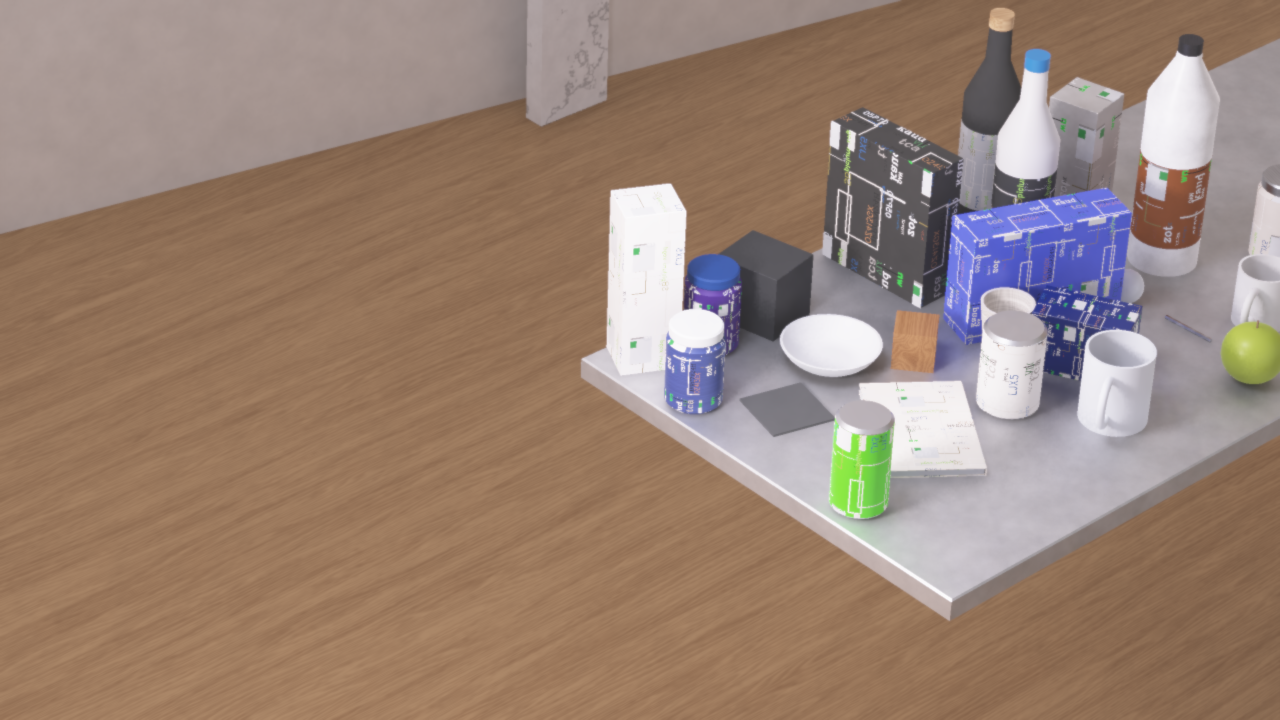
The distance from the camera to the mug @ (1116,383) comes out to 3.83 m.
The depth of the block @ (915,341) is 3.95 m.
The distance from the camera to the tile @ (787,409) comes out to 3.89 m.
Measured from the camera, the farther of point (602,233) and point (851,482) is point (602,233).
Straight-line distance, the block @ (915,341) to the mug @ (1116,383): 0.26 m.
